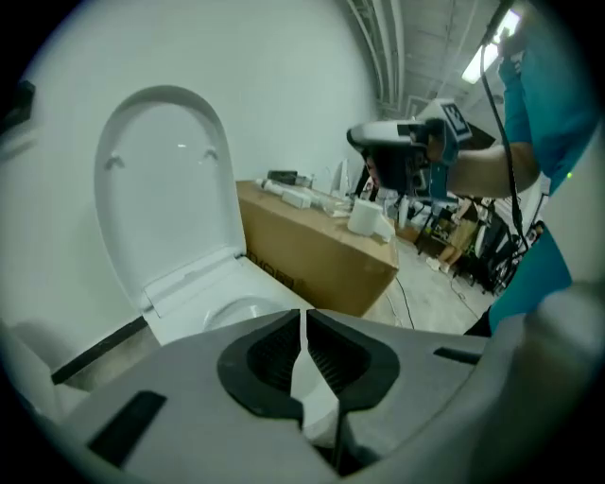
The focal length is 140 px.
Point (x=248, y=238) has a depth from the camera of 524 mm.
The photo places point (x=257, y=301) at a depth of 380 mm.
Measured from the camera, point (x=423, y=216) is 2494 mm away.
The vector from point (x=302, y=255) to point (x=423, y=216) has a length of 3293 mm.
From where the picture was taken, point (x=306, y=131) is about 978 mm away.
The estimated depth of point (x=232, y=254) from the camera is 471 mm.
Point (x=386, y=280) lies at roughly 325 mm from the camera.
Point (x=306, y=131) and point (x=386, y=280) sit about 1182 mm from each other.
